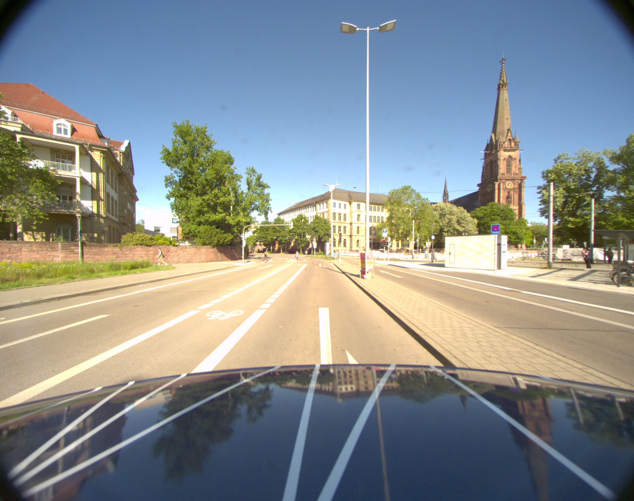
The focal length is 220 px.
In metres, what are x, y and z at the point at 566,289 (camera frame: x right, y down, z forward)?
(10.80, 1.58, 9.68)

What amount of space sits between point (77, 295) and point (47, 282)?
4150 millimetres

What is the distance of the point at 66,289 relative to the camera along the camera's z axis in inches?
393

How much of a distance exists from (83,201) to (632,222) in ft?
255

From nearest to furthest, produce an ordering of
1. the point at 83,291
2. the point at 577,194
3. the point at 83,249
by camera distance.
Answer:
1. the point at 83,291
2. the point at 83,249
3. the point at 577,194

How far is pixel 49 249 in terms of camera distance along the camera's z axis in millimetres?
18857

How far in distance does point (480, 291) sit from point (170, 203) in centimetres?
3955

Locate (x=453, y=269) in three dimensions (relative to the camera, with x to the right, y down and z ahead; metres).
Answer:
(11.24, 1.41, 18.55)

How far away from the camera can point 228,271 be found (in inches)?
759

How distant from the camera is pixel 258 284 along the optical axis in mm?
11804

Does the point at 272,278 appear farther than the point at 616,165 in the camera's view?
No

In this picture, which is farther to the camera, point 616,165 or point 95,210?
point 616,165

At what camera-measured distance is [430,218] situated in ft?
215

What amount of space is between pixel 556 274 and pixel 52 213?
50.8m

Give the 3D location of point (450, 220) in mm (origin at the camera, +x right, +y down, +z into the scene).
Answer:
(37786, -9166, 63571)

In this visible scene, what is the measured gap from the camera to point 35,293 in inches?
355

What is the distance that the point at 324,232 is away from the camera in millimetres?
66781

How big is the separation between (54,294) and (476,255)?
82.6ft

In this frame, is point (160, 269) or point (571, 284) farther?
point (160, 269)

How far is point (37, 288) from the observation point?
9678 millimetres

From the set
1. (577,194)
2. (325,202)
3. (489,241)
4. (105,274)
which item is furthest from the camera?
(325,202)

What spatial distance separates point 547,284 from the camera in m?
10.7

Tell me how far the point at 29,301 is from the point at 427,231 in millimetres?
67746
